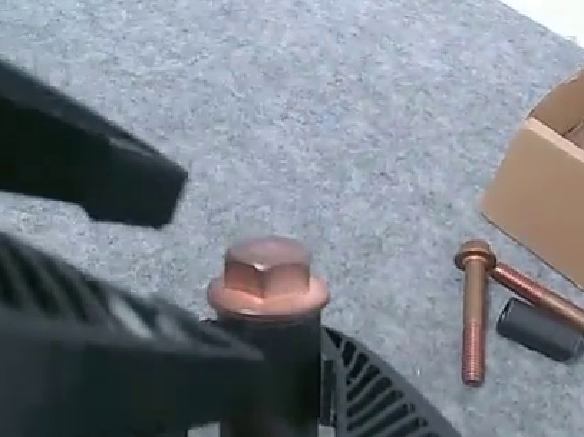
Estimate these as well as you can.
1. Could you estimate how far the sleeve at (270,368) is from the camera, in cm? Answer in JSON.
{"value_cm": 11.2}
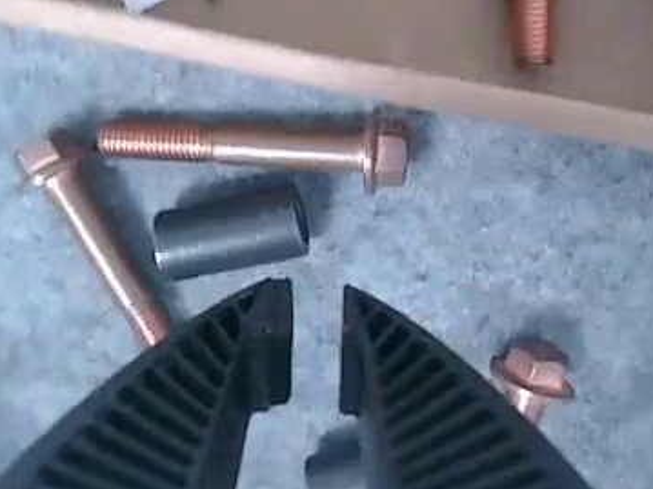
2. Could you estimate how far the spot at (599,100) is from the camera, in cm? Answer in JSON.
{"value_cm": 19.1}
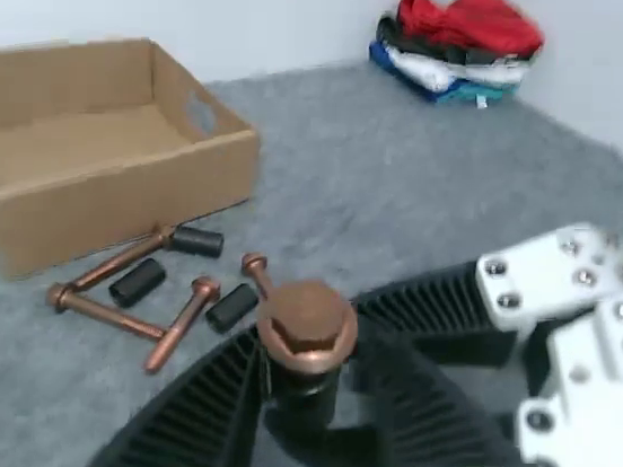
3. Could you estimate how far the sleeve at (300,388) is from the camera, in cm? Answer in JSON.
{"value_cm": 11.0}
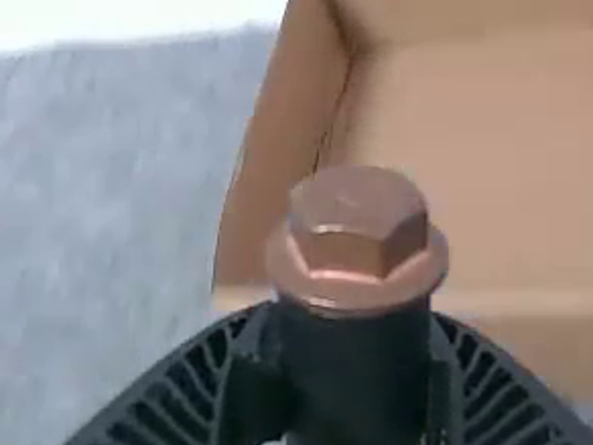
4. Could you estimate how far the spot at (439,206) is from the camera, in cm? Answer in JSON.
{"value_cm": 38.1}
